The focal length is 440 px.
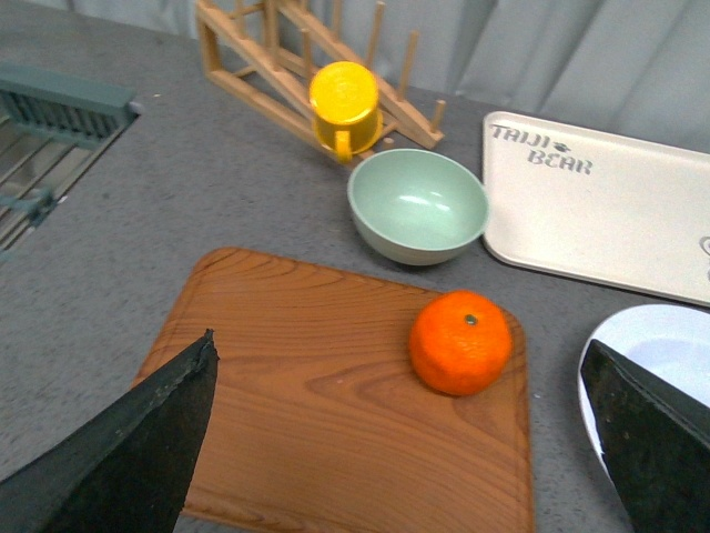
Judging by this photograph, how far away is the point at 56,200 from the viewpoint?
460mm

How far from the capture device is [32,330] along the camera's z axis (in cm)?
35.7

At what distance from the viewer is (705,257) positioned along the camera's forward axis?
1.629 ft

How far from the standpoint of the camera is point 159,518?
0.256 feet

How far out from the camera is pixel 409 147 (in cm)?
56.5

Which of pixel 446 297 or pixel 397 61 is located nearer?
pixel 446 297

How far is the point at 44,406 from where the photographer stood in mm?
320

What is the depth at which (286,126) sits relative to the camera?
559mm

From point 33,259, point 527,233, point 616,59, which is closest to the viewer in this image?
point 33,259

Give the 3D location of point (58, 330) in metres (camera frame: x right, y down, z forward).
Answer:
(-0.242, 0.047, 0.359)

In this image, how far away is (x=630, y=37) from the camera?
535mm

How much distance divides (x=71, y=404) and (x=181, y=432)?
12.03 inches

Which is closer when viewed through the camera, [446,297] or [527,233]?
[446,297]

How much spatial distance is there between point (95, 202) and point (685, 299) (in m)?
0.610

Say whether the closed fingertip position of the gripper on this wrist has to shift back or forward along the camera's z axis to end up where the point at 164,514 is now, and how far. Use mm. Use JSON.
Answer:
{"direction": "back", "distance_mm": 22}

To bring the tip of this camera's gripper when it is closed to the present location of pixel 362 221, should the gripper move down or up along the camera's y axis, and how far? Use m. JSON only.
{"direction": "up", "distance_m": 0.064}

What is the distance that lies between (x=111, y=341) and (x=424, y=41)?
530 millimetres

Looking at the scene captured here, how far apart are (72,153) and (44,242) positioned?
0.173 m

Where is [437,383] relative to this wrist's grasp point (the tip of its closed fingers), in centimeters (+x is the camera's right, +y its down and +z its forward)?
(5.2, 6.3, 22.7)

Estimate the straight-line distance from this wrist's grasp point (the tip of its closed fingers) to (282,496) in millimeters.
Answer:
240

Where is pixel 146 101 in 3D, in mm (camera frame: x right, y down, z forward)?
(-270, -224, 573)

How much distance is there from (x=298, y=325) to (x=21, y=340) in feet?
0.725

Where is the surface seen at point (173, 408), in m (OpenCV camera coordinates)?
(-0.032, 0.024, 0.079)

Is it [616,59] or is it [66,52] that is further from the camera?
[66,52]

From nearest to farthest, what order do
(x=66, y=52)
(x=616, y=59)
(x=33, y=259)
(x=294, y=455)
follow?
(x=294, y=455), (x=33, y=259), (x=616, y=59), (x=66, y=52)

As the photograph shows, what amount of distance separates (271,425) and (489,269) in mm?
263

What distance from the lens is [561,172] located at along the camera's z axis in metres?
0.565
